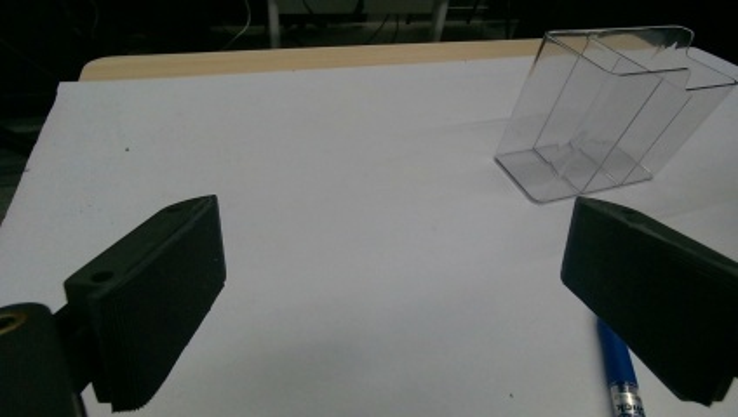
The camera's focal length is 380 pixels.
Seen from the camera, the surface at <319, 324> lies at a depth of 19.4 centimeters.
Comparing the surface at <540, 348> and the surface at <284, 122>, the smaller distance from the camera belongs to the surface at <540, 348>.
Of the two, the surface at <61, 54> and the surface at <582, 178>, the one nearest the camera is the surface at <582, 178>.
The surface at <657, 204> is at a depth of 29.4 centimeters.
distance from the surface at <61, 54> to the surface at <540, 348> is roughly 159.3 centimeters
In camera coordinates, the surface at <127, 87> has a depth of 32.9 centimeters.
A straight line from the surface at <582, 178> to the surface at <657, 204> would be 7.8 centimeters long.
